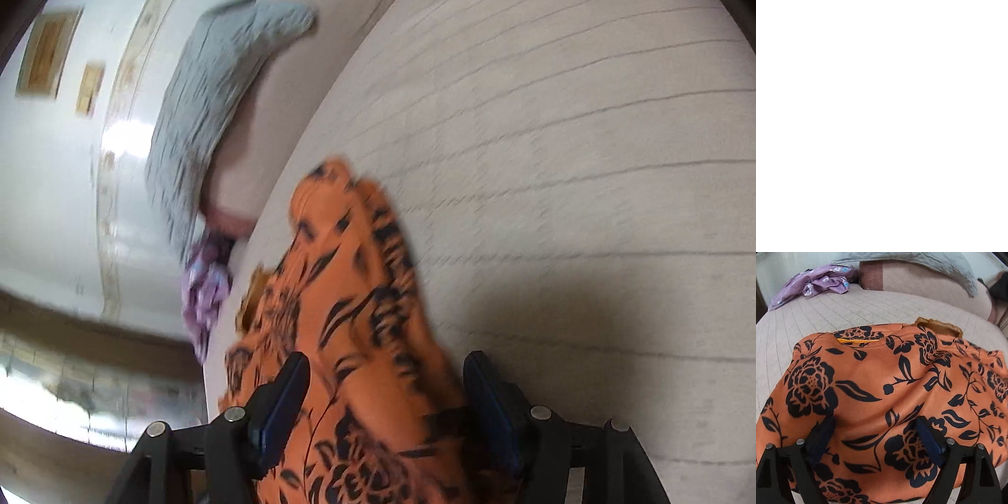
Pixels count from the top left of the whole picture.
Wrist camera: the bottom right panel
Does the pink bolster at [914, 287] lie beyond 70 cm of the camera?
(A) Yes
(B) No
(B)
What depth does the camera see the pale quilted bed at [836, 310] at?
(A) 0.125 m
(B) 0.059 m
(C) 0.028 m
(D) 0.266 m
(D)
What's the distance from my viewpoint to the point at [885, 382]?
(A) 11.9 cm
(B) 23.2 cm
(A)
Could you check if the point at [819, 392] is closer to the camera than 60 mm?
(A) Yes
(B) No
(B)
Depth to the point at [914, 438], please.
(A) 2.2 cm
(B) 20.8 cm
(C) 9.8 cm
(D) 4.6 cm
(C)
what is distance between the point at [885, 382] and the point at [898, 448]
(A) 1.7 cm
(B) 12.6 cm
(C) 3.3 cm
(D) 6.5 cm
(D)
